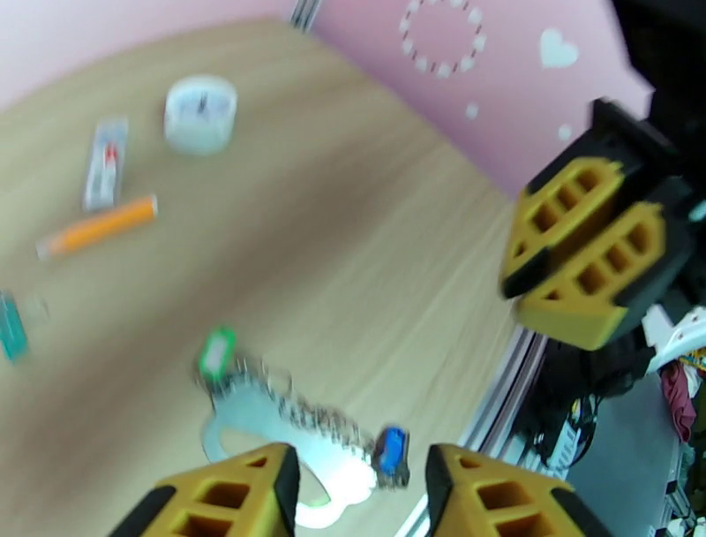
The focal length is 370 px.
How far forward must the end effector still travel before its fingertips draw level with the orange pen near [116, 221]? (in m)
Around 0.209 metres forward.
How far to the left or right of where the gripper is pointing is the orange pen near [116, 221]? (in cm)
Should be 22.3 centimetres left.
